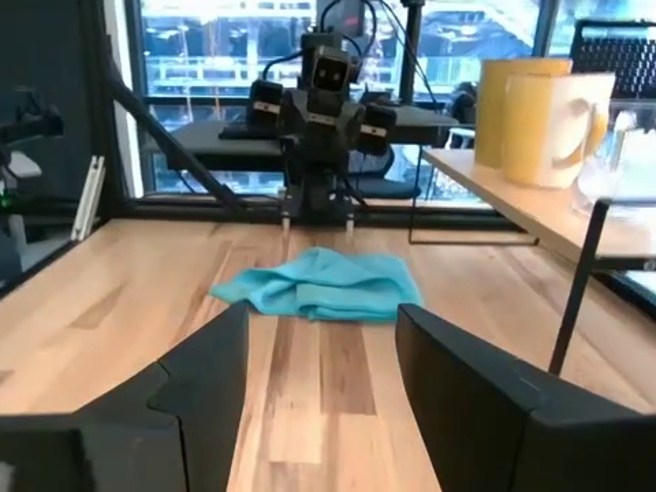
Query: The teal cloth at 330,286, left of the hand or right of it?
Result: Right.
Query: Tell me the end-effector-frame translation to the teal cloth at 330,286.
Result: 3.9 cm to the right; 16.7 cm down; 36.6 cm forward.
